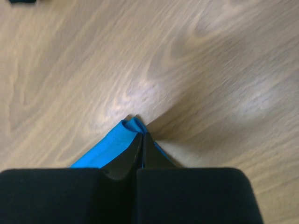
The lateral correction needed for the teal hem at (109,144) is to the left.
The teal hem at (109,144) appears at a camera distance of 0.164m.
